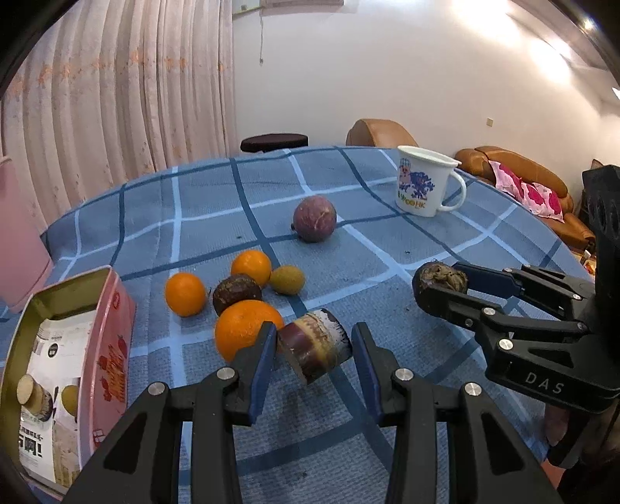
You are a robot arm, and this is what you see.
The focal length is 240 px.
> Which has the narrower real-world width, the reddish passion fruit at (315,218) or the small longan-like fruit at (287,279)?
the small longan-like fruit
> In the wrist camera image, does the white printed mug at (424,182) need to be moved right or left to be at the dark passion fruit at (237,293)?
left
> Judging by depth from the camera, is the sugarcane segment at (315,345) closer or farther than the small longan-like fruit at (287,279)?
closer
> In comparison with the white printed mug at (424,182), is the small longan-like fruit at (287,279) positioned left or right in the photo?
left
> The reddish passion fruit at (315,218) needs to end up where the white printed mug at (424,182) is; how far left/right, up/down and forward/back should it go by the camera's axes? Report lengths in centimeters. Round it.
right by 16 cm, up by 7 cm, forward by 6 cm
